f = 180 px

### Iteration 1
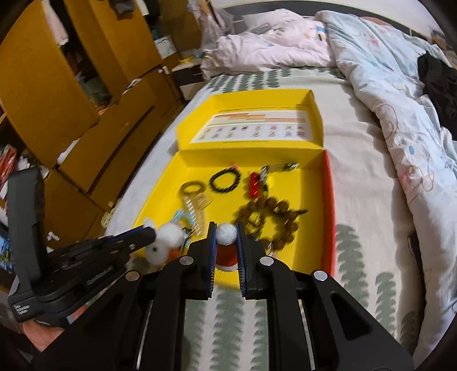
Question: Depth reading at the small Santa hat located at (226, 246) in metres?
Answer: 0.109 m.


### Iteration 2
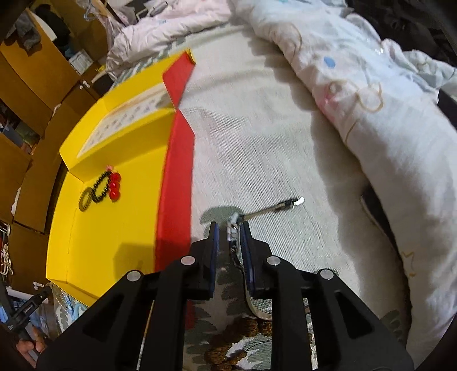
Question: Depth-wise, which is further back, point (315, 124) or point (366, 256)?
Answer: I'd go with point (315, 124).


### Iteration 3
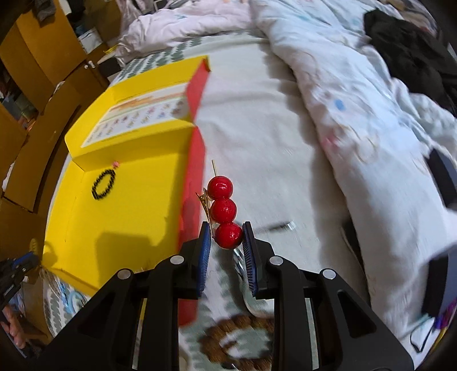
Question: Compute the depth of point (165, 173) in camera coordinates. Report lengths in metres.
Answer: Roughly 0.274 m.

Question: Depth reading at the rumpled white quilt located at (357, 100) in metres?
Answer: 0.199 m or so.

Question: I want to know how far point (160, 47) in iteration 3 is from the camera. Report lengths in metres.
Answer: The camera is 0.549 m from point (160, 47) in iteration 3.

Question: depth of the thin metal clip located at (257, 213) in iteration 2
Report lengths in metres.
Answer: I'd estimate 0.177 m.

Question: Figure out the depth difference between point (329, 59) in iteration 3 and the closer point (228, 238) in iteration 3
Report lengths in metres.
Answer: Something like 0.121 m.

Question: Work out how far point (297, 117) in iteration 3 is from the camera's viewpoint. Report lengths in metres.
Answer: About 0.279 m.

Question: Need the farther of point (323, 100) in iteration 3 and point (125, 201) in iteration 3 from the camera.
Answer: It's point (125, 201) in iteration 3.

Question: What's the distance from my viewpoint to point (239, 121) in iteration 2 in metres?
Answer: The camera is 0.240 m from point (239, 121) in iteration 2.

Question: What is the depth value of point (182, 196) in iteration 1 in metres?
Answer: I'd say 0.381 m.

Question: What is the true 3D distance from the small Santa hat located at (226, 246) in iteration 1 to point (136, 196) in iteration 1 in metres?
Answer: Approximately 0.389 m.

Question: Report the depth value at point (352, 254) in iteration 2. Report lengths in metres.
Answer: The depth is 0.132 m.

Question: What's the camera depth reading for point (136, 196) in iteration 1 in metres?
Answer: Around 0.421 m.

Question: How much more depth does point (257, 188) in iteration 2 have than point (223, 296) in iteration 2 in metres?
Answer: 0.050 m more distance.

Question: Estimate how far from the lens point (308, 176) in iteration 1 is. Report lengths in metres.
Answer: Maybe 0.321 m.

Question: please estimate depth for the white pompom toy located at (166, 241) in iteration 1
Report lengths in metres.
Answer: 0.189 m.

